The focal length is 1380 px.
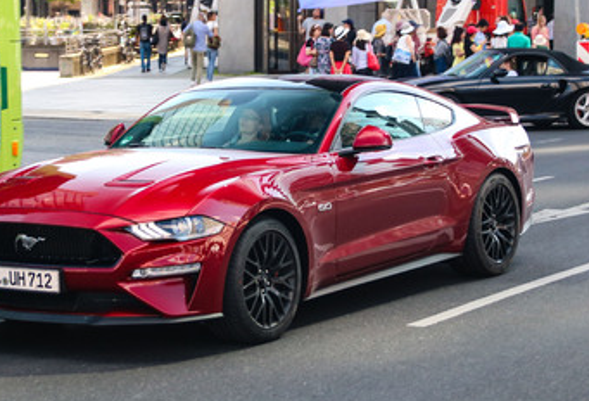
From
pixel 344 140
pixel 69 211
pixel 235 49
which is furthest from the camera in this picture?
pixel 235 49

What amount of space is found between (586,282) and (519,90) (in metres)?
14.8

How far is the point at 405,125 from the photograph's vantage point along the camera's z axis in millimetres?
9310

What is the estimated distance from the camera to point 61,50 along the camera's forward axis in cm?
4909

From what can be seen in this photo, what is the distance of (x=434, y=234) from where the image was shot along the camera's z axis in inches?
365

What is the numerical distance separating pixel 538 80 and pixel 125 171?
57.6 ft

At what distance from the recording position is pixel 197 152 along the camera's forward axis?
8.24 meters

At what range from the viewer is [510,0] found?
41.7 m

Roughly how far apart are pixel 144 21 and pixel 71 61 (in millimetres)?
2696

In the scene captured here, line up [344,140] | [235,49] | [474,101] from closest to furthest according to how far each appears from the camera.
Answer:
[344,140] → [474,101] → [235,49]

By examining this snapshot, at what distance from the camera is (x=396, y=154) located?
352 inches

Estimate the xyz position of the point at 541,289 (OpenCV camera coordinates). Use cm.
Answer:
(170, 61, 953)

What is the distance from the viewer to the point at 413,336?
7996 mm

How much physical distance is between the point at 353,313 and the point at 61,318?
2.21m

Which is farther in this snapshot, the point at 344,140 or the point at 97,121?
the point at 97,121

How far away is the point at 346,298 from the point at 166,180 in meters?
2.17

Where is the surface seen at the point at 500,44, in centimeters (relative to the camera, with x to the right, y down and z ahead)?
(452, -344, 3039)

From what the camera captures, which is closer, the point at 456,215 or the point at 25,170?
the point at 25,170

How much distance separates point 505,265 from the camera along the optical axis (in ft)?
33.2

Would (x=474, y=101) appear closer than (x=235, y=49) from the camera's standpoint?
Yes

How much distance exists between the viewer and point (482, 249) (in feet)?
32.1

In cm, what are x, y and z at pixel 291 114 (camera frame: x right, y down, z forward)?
(-2, -54, 864)

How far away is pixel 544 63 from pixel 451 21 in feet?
19.9
